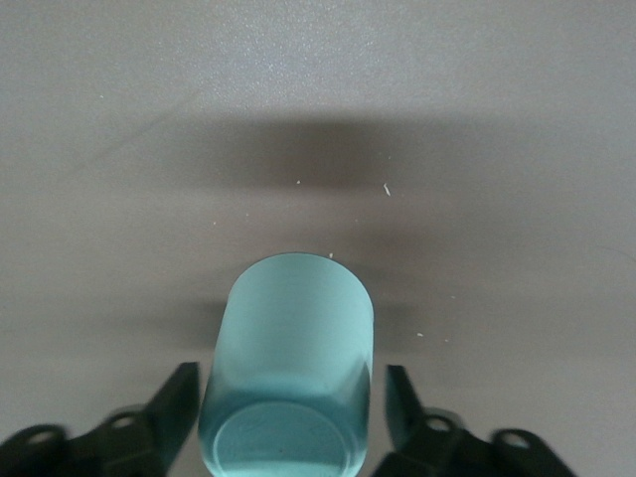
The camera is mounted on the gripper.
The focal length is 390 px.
Along the camera's viewing axis, the cup located at x=288, y=338 is 5.3 inches out.
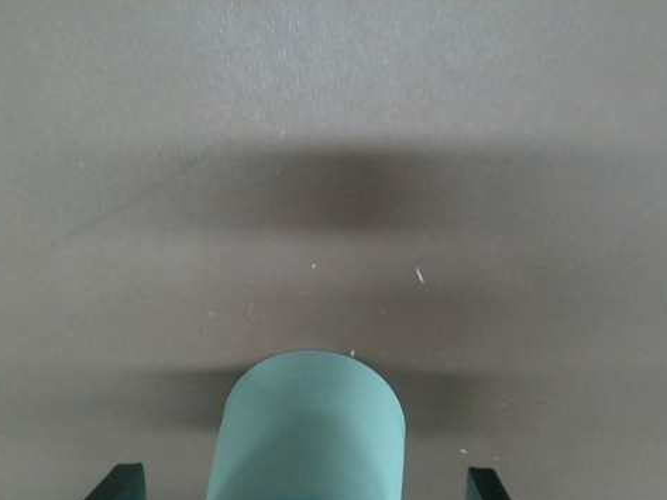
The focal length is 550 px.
Along the camera's viewing axis, the spot at pixel x=566, y=186 is 7.7 inches out.
